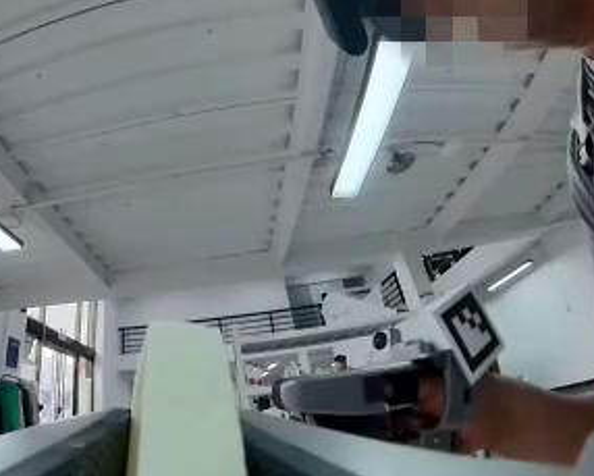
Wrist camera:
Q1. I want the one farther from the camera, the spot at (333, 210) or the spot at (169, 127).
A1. the spot at (333, 210)

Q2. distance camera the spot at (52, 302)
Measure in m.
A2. approximately 2.78 m

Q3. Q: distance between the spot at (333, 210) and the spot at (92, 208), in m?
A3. approximately 2.23 m

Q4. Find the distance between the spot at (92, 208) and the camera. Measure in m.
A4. approximately 2.15 m

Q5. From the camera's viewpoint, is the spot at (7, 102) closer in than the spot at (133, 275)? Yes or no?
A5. yes

